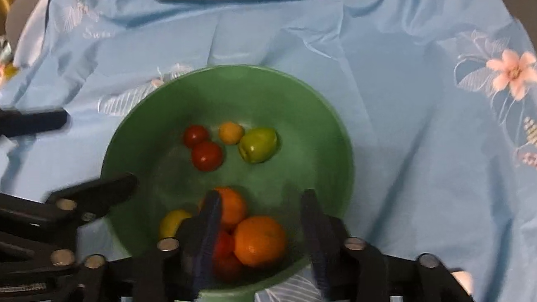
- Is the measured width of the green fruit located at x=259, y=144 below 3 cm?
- No
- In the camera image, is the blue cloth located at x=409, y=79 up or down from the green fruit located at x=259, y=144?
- Up
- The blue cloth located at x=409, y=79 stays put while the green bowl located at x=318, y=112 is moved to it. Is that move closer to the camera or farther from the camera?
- Farther
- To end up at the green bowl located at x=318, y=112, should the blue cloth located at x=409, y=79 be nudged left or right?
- Left
